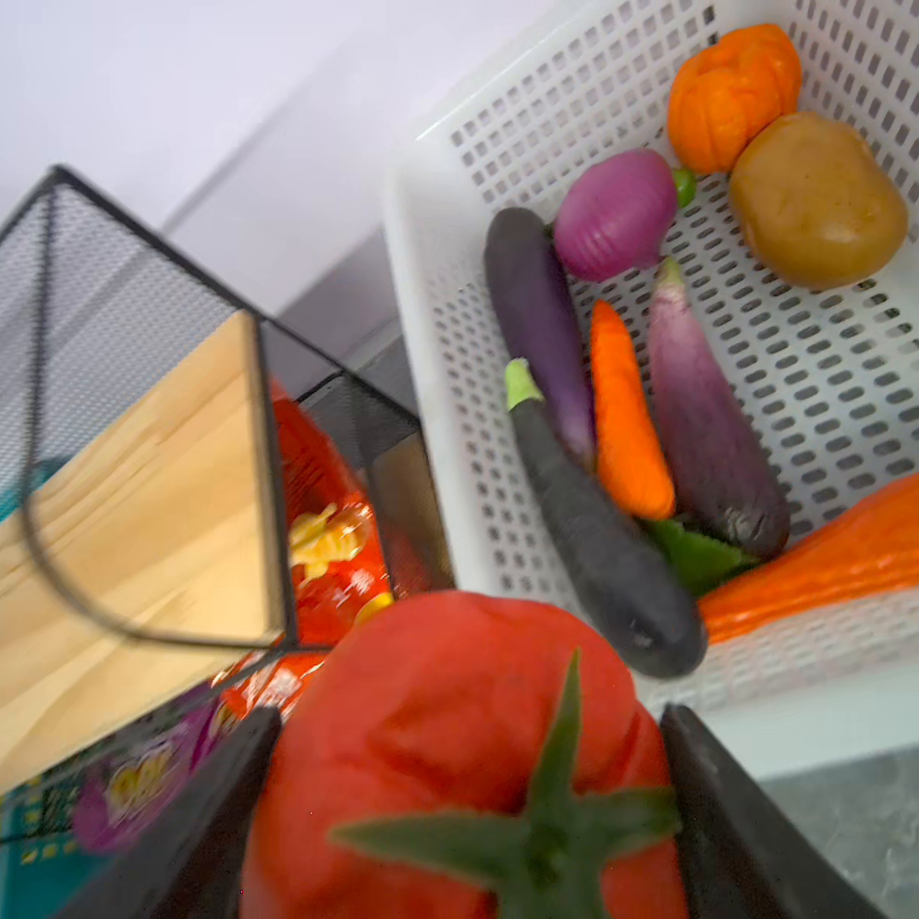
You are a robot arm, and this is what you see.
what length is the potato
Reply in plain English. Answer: About 0.085 metres.
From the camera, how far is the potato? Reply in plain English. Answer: Estimated at 0.238 metres.
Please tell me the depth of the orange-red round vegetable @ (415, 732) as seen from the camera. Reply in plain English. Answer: Estimated at 0.073 metres.
